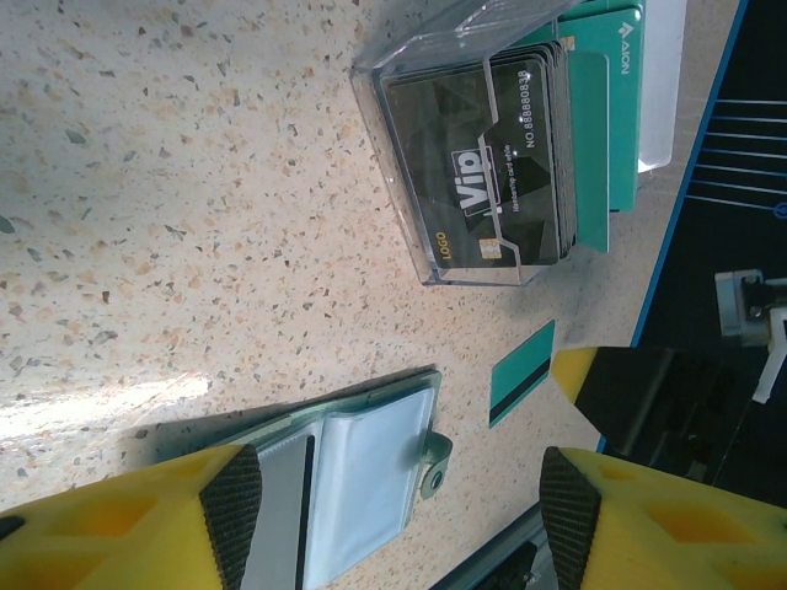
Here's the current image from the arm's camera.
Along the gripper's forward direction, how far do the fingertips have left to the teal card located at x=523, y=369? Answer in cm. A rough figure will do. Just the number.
22
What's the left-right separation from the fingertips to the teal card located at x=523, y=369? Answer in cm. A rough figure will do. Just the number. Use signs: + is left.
-9
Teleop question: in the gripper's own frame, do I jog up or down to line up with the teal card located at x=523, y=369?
down
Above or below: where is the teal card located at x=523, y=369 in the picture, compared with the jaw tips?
above
